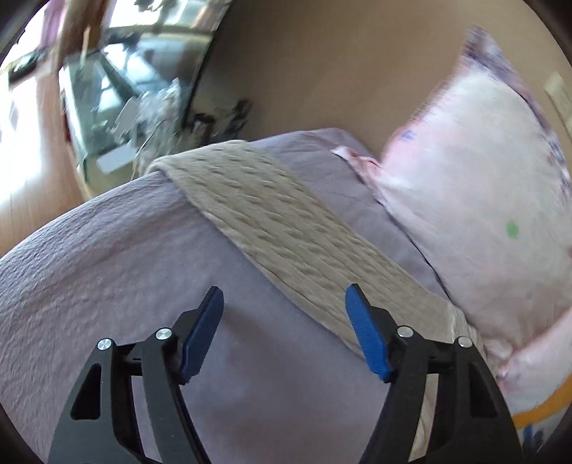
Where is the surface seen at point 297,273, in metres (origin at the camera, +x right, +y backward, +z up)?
(0.008, -0.153, -0.029)

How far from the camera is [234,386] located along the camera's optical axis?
0.096 m

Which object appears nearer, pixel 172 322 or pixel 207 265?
pixel 172 322

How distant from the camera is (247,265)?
0.461 ft

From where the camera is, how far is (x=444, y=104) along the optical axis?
216 mm

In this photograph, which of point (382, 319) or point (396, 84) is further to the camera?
point (396, 84)

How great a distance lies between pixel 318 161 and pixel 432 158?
153 mm

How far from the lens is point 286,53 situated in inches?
15.62

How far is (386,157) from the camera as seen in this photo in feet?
1.003

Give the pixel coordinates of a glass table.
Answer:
[117, 106]

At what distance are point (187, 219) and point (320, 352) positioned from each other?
0.123 m

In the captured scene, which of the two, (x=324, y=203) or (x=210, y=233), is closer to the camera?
(x=210, y=233)

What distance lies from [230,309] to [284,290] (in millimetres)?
38

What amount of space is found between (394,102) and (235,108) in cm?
40.2

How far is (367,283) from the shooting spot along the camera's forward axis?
181 mm

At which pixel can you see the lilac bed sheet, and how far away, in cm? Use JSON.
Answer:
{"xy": [106, 268], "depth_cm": 9.3}

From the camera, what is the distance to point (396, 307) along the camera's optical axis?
0.590 feet

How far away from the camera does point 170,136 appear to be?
1.486 feet

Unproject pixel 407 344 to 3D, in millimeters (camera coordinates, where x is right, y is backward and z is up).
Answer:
(45, -65, -41)
